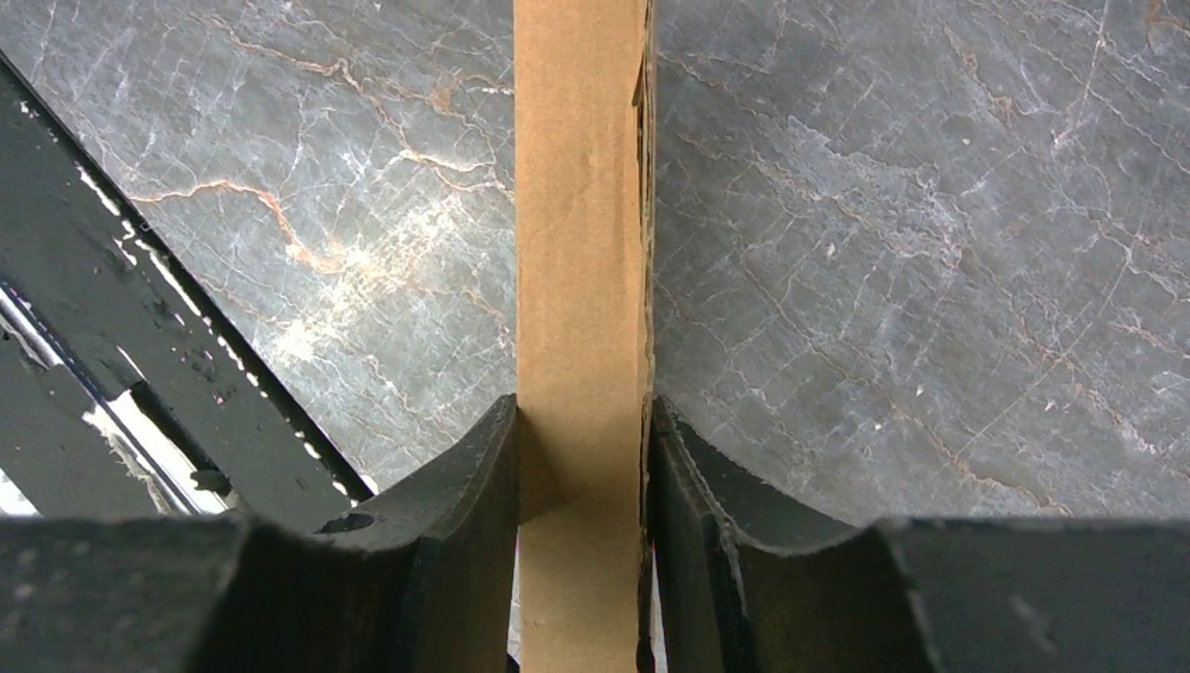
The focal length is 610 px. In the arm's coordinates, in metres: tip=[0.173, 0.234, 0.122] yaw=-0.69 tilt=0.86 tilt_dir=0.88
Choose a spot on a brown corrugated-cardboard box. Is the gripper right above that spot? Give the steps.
Brown corrugated-cardboard box: pixel (580, 41)
Where the gripper would land: (585, 406)
Gap right in the image ≈ 0.000 m
Gap up in the image ≈ 0.080 m
Image right, in the arm's axes = (cos(yaw), sin(yaw)) = (cos(-0.69), sin(-0.69)) = (0.771, -0.637)
Image up, in the arm's axes = (-sin(yaw), cos(yaw)) = (0.637, 0.771)
Move = gap right × image right + gap up × image up = 0.000 × (0.771, -0.637) + 0.080 × (0.637, 0.771) = (0.051, 0.062) m
New position = tip + move = (0.173, 0.234) + (0.051, 0.062) = (0.224, 0.296) m
Distance to move = √(0.051² + 0.062²) = 0.080 m
Lined up (within 0.02 m)? 0.080 ≥ 0.02, so no
